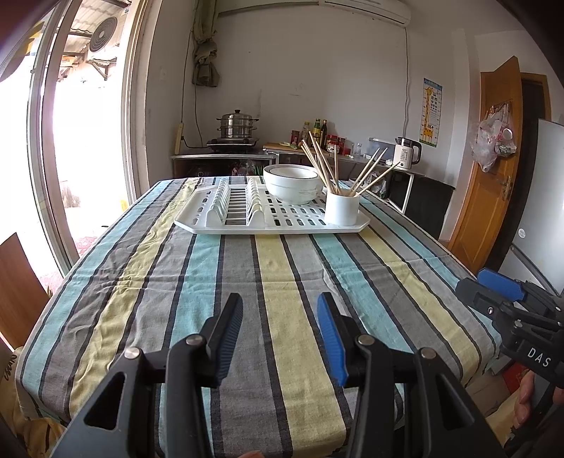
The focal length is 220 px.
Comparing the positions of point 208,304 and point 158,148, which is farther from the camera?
point 158,148

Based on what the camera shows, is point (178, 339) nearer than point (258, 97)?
Yes

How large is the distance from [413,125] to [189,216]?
205.6cm

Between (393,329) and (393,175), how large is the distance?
6.018 ft

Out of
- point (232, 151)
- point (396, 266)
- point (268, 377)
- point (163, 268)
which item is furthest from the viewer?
point (232, 151)

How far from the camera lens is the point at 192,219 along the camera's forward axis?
395 millimetres

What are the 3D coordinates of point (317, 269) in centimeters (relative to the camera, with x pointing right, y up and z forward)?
(5.5, -3.9, 30.3)

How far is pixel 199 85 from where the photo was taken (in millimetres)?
1372

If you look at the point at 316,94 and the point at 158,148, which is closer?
the point at 158,148

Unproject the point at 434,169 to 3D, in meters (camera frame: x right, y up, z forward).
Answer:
(1.565, 0.736, 1.680)

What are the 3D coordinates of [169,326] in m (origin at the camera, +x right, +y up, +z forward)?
(-0.114, -0.089, 0.195)

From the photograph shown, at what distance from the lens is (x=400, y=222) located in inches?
19.20

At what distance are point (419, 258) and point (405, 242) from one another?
5.9cm

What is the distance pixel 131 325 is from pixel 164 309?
0.150 ft

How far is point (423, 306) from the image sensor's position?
243 mm

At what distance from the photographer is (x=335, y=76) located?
136.9 cm

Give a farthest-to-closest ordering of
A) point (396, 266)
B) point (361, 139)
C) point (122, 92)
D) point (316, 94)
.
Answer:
1. point (361, 139)
2. point (316, 94)
3. point (122, 92)
4. point (396, 266)

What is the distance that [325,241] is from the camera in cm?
37.6

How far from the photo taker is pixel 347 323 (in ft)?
0.29

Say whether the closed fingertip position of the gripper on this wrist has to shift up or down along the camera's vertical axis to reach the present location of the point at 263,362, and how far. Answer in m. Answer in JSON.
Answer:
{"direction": "down", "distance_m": 0.074}

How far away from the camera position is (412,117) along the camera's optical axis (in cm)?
145.5

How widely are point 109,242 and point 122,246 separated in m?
0.04

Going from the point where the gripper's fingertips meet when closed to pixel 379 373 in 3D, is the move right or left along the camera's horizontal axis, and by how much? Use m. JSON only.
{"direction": "right", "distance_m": 0.034}

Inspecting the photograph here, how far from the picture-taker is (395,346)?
190mm

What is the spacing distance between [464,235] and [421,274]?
193.5 cm

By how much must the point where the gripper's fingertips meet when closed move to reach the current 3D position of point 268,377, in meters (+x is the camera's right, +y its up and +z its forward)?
(-0.009, -0.082, 0.030)

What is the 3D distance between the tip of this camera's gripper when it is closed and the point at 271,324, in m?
0.10
